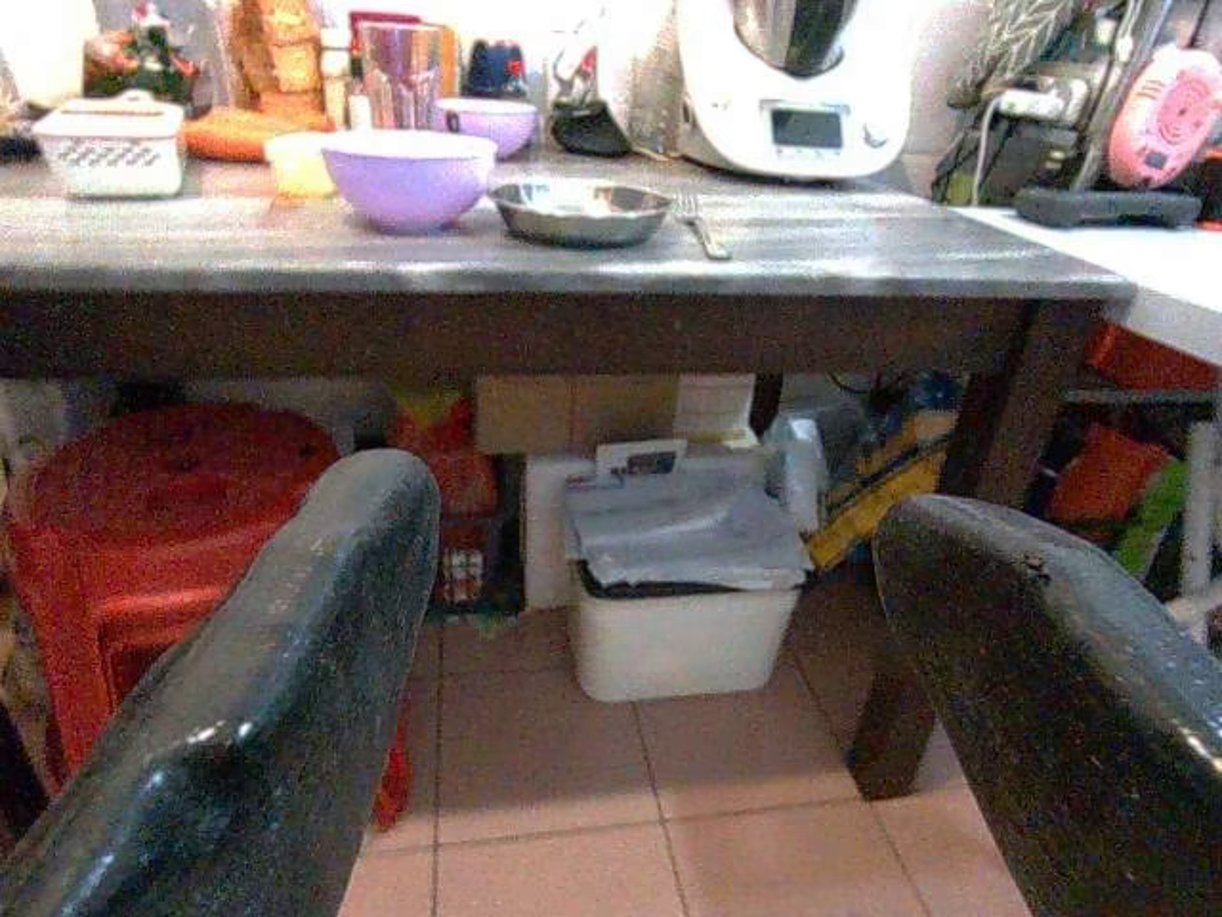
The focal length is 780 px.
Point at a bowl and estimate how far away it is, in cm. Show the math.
Position in the image: (447, 167)
Endpoints: (335, 181), (487, 181)
Size in pixels = 487 - 335 = 152 px
Real size ≈ 11.8 cm
Depth = focal length × real size / size in pixels = 780 × 11.8 / 152 = 60.6 cm
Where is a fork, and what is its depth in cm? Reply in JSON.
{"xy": [718, 256], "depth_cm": 61.4}
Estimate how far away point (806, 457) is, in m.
1.233
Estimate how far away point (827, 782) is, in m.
1.046
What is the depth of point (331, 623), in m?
0.066
